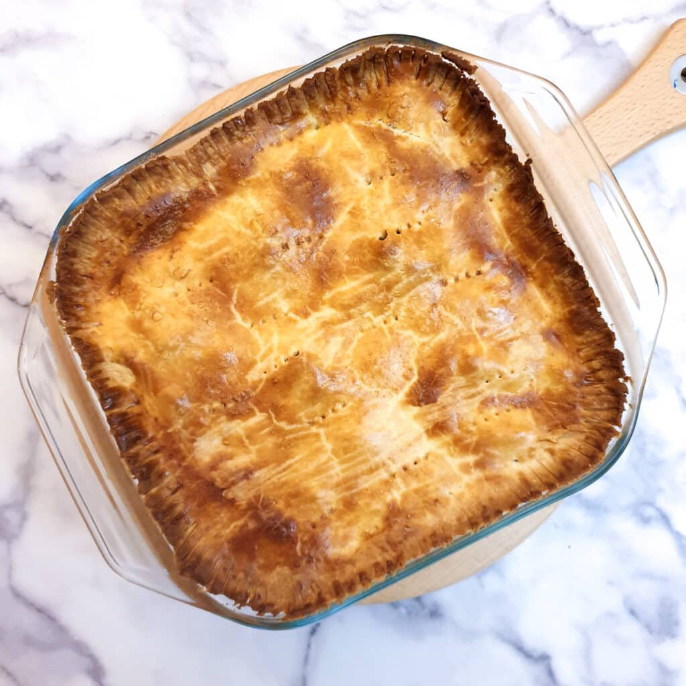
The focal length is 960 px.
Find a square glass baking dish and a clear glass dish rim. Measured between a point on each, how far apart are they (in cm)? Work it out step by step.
Square glass baking dish: at (571, 212), depth ≈ 42.8 cm
Clear glass dish rim: at (258, 96), depth ≈ 40.7 cm
Difference in the image plane ≈ 14.5 cm
Depth difference = 42.8 − 40.7 = 2.1 cm
Total distance = √(difference in the image plane² + depth difference²) = √(14.5² + 2.1²) = 14.7 cm
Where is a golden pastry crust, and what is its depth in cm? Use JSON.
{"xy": [339, 335], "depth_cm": 41.9}
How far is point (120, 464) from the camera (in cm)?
40.7
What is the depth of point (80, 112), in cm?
46.3
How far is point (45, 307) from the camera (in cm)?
40.2
